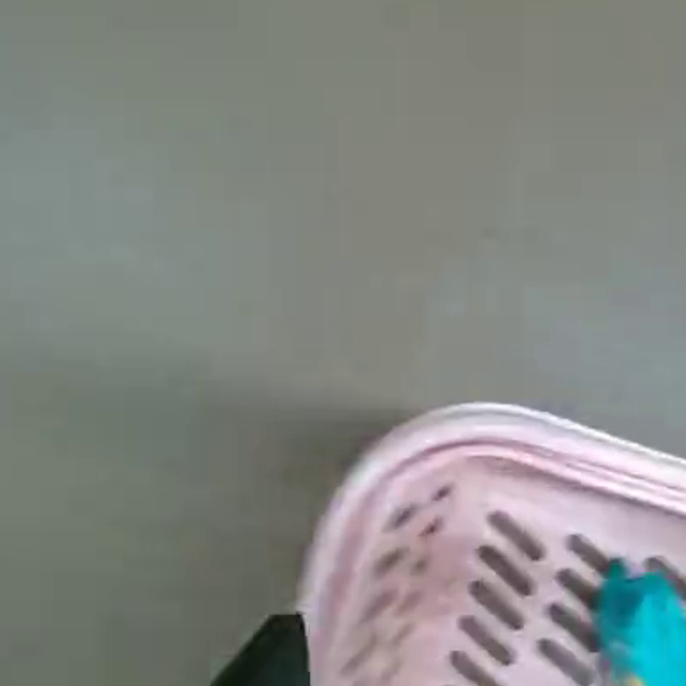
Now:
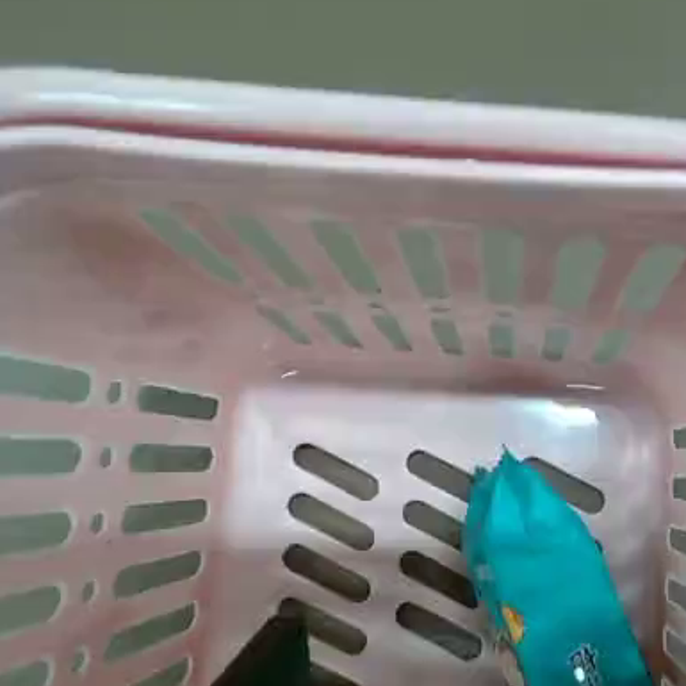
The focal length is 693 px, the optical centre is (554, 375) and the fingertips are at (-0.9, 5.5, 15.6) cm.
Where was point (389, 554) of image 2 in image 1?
[543, 601]
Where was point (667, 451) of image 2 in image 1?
out of view
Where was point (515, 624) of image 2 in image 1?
out of view
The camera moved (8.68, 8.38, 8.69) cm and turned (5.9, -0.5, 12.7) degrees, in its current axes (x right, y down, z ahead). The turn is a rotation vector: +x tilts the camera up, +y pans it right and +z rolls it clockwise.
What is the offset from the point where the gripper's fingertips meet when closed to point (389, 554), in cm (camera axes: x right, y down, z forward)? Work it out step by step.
In image 1: (543, 601)
Lens distortion: small
Corrected for the turn = (543, 601) rotated by (-5.9, 0.5, -12.7) degrees = (609, 678)
Disparity in x = 609 - 389 = 220 px
Pixels from centre = 609 - 554 = 55 px
Depth = (focal length × move right - pixels from centre × move ahead) / disparity = (693 × 8.68 - 55 × 8.69) / 220 = (6015.24 - 477.95) / 220 = 5537.29 / 220 = 25.2 cm
Right of the camera = (x - centre x) × depth / focal length = (389 - 554) × 25.2 / 693 = -6.0 cm
Down from the camera = (y - centre y) × depth / focal length = (554 - 375) × 25.2 / 693 = 6.5 cm
From the fingertips = (right, down, depth) - fingertips = (-6.0, 6.5, 25.2) - (-0.9, 5.5, 15.6) = (-5.1, 1.0, 9.6) cm
Is that point where the fingertips would close? no
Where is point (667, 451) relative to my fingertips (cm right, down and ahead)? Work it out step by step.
In image 1: out of view, so can't triangulate
Depth ≈ 24.1 cm
Right of the camera = (x - centre x) × depth / focal length = (667 - 554) × 24.1 / 693 = 3.9 cm
Down from the camera = (y - centre y) × depth / focal length = (451 - 375) × 24.1 / 693 = 2.6 cm
From the fingertips = (right, down, depth) - fingertips = (3.9, 2.6, 24.1) - (-0.9, 5.5, 15.6) = (4.8, -2.9, 8.5) cm
Is that point where the fingertips would close? no
